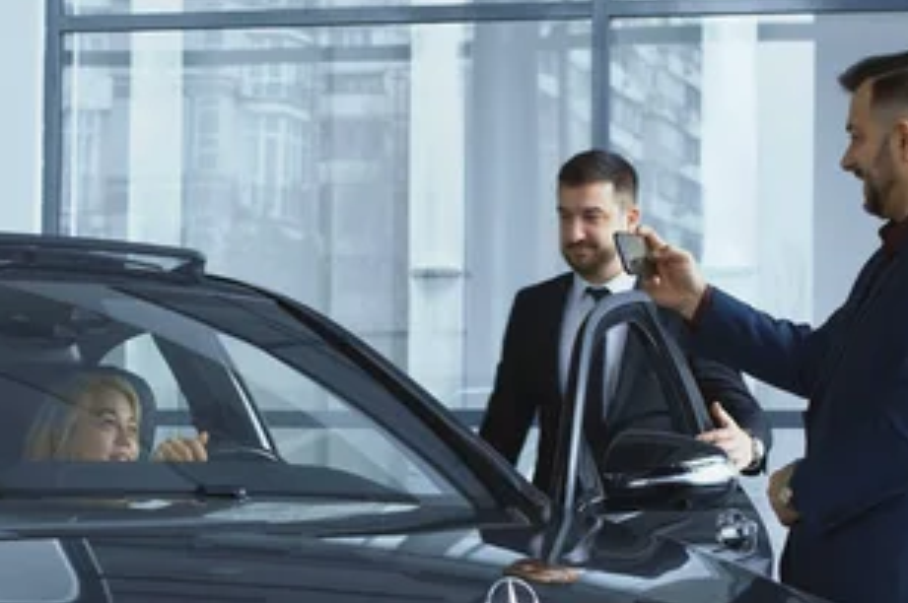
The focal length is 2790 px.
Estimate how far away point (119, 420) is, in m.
4.875
